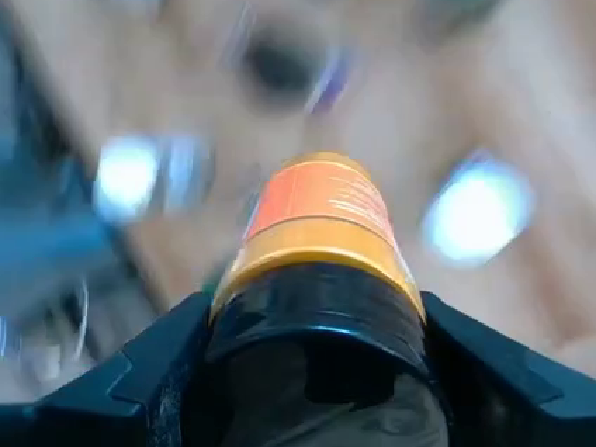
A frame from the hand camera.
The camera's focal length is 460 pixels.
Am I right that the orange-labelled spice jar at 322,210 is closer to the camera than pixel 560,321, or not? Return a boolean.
true
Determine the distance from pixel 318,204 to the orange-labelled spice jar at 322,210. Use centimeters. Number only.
0.4
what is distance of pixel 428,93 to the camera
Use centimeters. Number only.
35.4
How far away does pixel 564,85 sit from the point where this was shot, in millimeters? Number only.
327
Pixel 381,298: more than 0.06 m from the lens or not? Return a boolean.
true
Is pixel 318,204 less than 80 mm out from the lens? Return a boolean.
false
